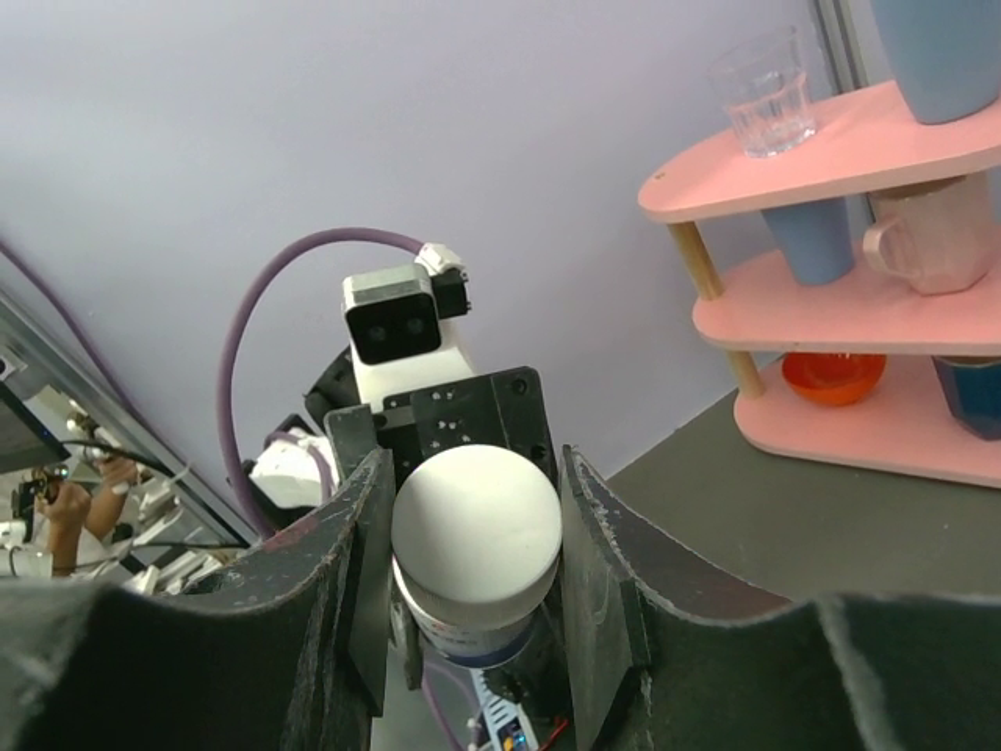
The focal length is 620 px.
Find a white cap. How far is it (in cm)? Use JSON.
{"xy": [477, 524], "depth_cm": 13.1}
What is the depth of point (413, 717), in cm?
75.2
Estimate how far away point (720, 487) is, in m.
0.777
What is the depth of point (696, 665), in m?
0.048
